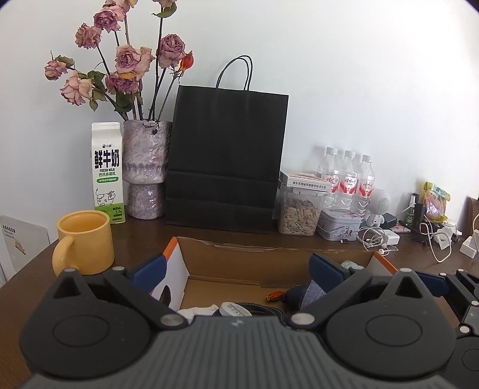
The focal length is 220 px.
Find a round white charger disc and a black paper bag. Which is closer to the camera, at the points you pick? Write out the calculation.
Round white charger disc: pixel (235, 309), depth ≈ 23.9 cm
Black paper bag: pixel (227, 161), depth ≈ 48.7 cm
Depths: 23.9 < 48.7
Closer: round white charger disc
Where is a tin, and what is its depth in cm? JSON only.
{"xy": [339, 224], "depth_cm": 51.0}
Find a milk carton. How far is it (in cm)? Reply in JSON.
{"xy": [107, 172], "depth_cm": 42.5}
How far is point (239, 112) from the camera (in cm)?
46.5
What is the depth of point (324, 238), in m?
0.527
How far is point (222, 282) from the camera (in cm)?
32.5
